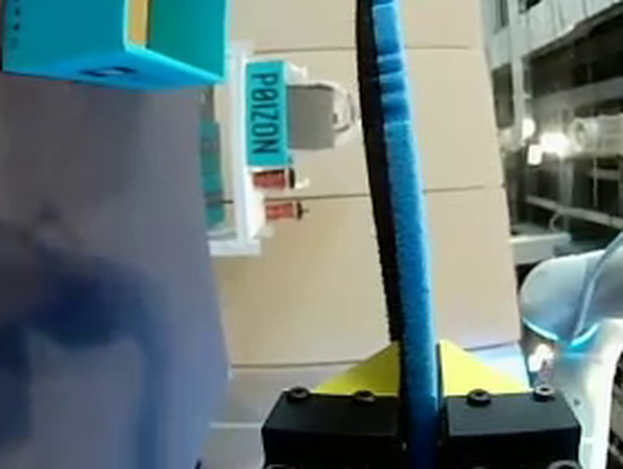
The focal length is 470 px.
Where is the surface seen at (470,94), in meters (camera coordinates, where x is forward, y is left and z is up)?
(2.239, -0.801, 0.712)

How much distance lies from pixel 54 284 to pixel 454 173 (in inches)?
81.55

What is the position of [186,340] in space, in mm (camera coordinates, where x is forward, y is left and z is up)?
(859, 241, -201)

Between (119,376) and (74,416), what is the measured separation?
12.7cm

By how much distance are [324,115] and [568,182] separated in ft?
16.40

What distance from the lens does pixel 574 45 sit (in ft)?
16.69

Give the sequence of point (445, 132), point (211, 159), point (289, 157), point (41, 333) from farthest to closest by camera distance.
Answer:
1. point (445, 132)
2. point (211, 159)
3. point (289, 157)
4. point (41, 333)

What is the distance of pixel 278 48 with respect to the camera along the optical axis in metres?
2.34

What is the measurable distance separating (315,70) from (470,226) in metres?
1.12

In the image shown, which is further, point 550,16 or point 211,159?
point 550,16

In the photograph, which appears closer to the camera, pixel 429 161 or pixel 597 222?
pixel 429 161

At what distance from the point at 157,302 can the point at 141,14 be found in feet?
1.47

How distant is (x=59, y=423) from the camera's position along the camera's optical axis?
416 millimetres

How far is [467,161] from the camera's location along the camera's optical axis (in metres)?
2.24

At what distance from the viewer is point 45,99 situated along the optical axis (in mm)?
430

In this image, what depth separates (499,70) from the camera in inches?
262.10

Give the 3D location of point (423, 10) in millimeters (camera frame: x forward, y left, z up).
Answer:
(2247, -558, 1186)

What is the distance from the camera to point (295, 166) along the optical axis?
7.269 feet

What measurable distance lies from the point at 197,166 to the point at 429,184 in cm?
150.6

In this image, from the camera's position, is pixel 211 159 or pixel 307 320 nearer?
pixel 211 159

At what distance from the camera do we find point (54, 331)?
0.44 m

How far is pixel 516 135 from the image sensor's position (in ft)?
21.18

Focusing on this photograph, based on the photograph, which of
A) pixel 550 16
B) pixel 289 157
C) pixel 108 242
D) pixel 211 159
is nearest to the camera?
pixel 108 242
